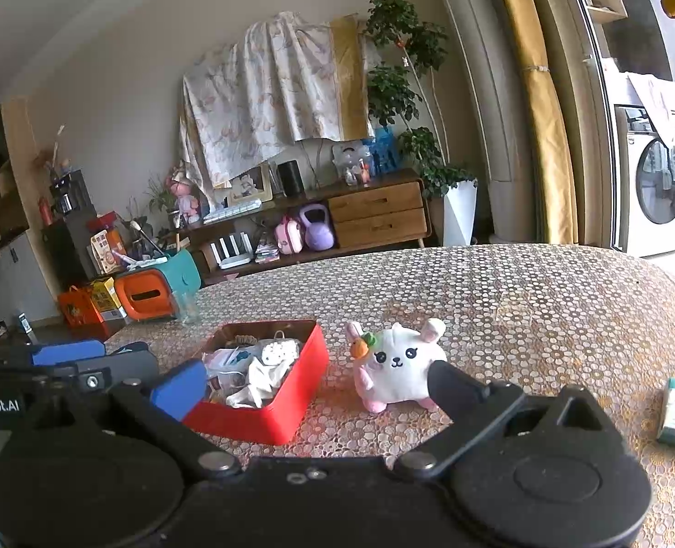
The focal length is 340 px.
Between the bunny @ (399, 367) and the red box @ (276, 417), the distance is 0.14 m.
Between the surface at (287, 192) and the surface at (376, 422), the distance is 1.85 m.
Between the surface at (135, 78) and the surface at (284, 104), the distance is 1.22 m.
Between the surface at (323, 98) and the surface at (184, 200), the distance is 1.12 m.
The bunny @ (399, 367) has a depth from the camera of 0.34 m.
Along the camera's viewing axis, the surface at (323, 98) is 1.76 m out.
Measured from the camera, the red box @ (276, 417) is 0.34 m away.
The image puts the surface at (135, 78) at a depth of 1.84 m.
